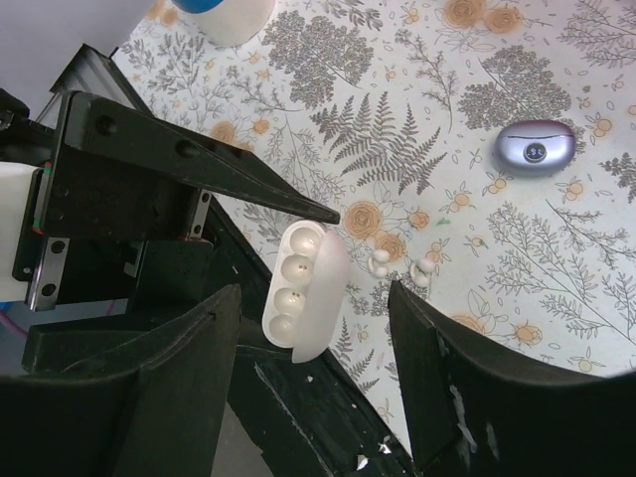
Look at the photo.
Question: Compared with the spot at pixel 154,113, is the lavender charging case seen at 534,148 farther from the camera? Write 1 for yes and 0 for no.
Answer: 0

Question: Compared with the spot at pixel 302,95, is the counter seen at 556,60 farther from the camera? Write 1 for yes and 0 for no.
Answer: 0

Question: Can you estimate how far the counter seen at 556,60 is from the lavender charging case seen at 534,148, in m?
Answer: 0.100 m

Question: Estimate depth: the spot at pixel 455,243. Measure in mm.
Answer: 368 mm

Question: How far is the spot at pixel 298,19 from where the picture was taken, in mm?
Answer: 470 mm

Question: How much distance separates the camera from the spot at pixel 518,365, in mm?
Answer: 75 mm

